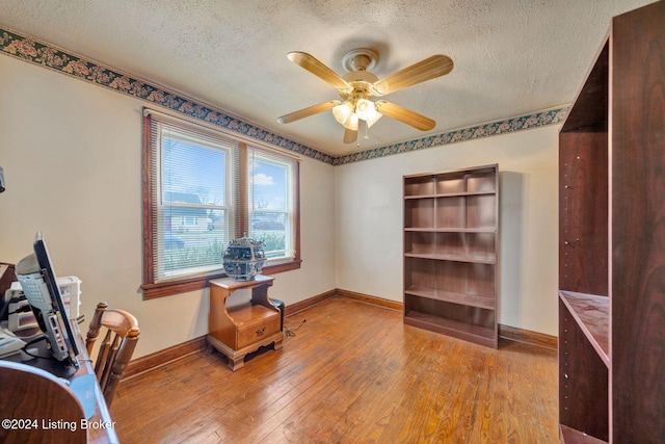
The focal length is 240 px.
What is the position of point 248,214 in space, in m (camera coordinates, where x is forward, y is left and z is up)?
(2.88, 0.99, 0.09)

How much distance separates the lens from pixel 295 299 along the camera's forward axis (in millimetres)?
3465

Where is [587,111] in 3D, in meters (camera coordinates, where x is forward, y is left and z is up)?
(1.10, -1.16, 0.50)

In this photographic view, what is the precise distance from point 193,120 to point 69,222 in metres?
1.29

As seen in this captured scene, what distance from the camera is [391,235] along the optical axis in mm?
3623

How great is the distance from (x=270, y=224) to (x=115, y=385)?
7.62ft

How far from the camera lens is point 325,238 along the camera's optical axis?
404 cm

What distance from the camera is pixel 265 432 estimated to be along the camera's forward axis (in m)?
1.51

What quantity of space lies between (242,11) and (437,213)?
277cm

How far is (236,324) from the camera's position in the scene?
7.15 feet

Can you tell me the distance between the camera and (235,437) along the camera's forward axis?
4.82 ft

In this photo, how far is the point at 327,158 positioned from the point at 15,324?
11.8 ft

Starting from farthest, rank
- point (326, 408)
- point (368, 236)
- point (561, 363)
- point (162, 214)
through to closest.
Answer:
1. point (368, 236)
2. point (162, 214)
3. point (326, 408)
4. point (561, 363)

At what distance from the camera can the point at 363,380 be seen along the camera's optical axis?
6.61 feet

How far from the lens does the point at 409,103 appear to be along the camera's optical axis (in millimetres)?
2393

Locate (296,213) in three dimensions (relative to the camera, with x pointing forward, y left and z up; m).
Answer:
(3.47, 0.51, 0.12)

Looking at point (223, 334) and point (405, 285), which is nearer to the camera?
point (223, 334)

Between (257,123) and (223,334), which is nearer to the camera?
(223,334)

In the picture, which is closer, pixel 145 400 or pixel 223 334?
pixel 145 400

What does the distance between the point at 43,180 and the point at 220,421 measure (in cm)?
200

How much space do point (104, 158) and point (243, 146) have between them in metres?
1.24

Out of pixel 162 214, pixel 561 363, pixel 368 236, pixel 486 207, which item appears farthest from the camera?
pixel 368 236

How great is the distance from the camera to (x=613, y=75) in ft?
2.04
